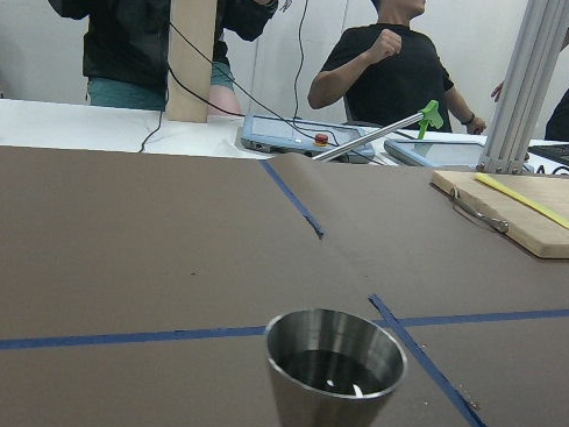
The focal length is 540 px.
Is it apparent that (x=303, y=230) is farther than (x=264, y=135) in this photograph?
No

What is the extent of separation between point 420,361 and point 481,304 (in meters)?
0.120

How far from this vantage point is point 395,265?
514 mm

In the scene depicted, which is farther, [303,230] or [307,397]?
[303,230]

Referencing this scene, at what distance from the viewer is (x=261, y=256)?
1.615 ft

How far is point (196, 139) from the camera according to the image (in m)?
1.192

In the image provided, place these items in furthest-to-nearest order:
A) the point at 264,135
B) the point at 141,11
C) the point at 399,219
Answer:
the point at 141,11 → the point at 264,135 → the point at 399,219

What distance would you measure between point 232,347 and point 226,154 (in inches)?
31.40

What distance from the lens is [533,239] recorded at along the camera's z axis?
58.6cm

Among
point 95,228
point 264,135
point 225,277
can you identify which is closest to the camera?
point 225,277

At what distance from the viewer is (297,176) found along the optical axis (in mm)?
722

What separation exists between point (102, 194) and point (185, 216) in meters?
0.097

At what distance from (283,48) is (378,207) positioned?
7.055ft

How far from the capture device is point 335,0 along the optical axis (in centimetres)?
264.1

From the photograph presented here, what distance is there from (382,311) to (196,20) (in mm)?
996

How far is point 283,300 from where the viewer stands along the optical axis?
0.428 m

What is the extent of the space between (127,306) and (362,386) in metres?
0.243

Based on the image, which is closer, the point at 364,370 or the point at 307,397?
the point at 307,397

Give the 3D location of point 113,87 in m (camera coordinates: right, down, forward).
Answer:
(-0.497, -0.365, 1.587)

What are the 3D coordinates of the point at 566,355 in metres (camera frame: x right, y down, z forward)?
(0.218, 0.110, 0.414)

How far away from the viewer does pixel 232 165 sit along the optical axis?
2.367 feet

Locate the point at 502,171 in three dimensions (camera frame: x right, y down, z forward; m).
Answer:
(0.346, -0.066, 0.862)

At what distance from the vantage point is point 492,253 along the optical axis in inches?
22.78
